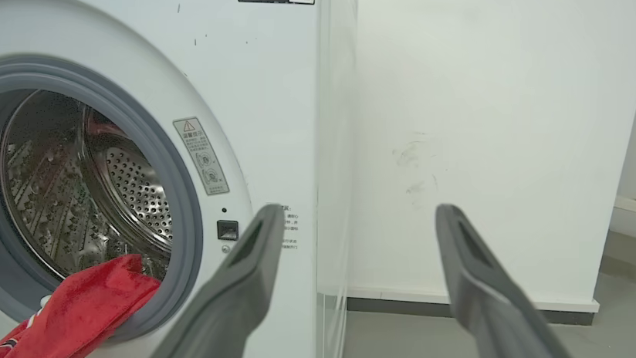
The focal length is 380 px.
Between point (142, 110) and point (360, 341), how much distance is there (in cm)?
80.9

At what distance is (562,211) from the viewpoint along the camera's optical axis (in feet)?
3.051

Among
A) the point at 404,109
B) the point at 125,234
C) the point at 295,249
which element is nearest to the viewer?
the point at 295,249

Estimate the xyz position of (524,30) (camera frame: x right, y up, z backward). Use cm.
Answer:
(48.5, 35.1, -86.0)

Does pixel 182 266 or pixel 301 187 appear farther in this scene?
pixel 182 266

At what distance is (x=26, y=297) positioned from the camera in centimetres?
51.0

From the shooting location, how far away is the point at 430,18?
35.31 inches

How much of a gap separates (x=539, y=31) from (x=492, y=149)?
0.965 ft

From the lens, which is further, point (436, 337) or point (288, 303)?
point (436, 337)

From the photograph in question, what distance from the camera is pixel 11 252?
552 millimetres

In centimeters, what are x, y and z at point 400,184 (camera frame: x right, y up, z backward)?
(22.0, -1.3, -100.1)

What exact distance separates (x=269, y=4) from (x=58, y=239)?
25.30 inches

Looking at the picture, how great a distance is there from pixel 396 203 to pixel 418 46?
400 mm

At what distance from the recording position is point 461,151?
95.0 centimetres

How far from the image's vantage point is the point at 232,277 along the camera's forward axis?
0.280 feet

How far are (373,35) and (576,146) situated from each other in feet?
1.882

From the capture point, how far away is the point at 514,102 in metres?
0.899

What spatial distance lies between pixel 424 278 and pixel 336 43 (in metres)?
0.795

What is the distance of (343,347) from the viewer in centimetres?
95.2

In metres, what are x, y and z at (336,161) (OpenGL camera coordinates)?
(0.026, 0.023, -0.513)

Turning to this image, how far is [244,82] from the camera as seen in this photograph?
1.172 feet

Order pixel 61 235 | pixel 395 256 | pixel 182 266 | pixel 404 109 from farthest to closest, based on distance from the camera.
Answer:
pixel 395 256
pixel 404 109
pixel 61 235
pixel 182 266

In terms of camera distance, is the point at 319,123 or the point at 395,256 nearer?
the point at 319,123
